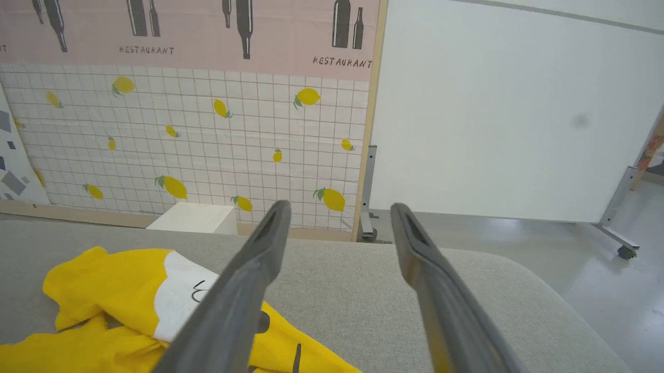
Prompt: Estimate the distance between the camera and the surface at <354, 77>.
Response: Roughly 75.2 centimetres.

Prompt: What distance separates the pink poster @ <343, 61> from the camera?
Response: Roughly 73.7 centimetres.

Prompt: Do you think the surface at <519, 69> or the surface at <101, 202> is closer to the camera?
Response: The surface at <519, 69>.

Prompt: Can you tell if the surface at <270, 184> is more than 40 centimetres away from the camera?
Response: Yes.

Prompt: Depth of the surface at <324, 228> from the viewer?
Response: Roughly 96.6 centimetres.

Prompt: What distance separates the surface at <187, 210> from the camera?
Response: Roughly 90.8 centimetres.

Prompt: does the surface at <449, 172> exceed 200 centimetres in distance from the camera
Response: No.

